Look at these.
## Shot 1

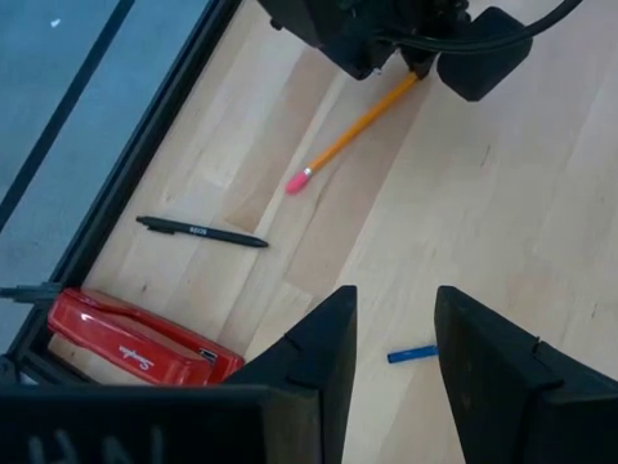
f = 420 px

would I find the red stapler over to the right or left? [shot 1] Left
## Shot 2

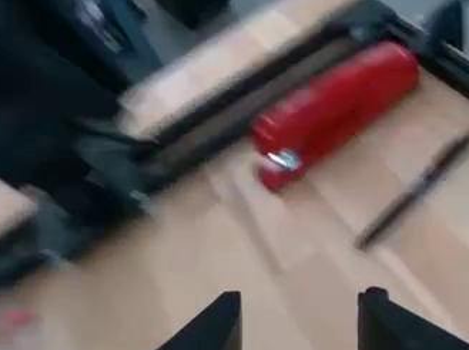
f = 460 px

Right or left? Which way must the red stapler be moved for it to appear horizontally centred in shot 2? Left
